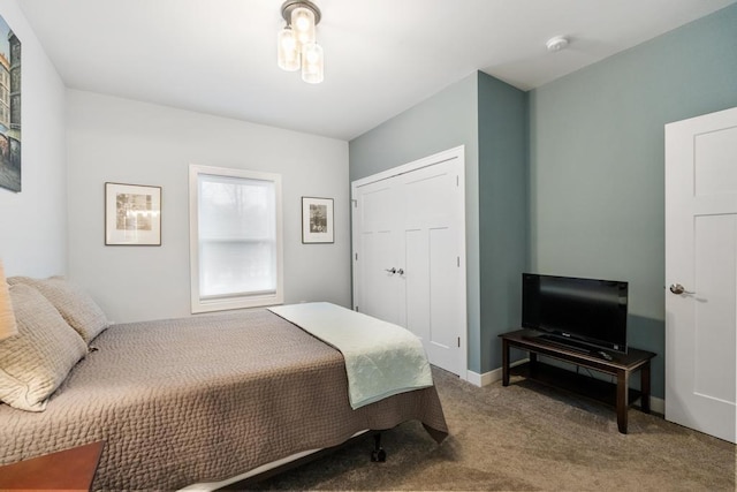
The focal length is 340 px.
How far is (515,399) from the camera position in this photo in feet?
8.49

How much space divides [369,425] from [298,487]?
1.42 feet

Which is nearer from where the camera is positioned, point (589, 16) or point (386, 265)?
point (589, 16)

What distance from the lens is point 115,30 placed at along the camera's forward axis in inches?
87.4

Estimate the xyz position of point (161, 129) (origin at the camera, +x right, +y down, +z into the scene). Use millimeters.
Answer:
(-2054, -1155, 3352)

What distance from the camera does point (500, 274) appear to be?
297cm

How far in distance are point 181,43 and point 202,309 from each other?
243 cm

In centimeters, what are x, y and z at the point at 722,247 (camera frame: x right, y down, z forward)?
(212, 1, 202)

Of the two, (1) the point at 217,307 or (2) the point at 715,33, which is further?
(1) the point at 217,307

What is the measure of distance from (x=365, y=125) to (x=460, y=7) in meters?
2.00

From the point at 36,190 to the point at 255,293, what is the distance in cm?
205

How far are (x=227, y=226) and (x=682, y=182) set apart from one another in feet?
12.9

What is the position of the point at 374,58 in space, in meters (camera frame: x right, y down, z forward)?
(0.05, -1.44, 2.59)

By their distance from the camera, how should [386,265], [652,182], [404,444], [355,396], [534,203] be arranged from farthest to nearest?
[386,265] > [534,203] > [652,182] > [404,444] > [355,396]

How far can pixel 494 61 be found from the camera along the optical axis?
2686 millimetres

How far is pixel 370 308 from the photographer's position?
4.18 meters

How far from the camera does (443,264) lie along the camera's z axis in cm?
315

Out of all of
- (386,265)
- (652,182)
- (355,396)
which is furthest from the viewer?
(386,265)

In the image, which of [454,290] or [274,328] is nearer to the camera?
[274,328]

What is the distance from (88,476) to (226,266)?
3.08 metres

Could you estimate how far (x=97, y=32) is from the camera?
7.36 feet

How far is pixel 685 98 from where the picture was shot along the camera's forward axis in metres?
2.28

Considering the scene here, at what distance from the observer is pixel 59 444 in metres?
1.10
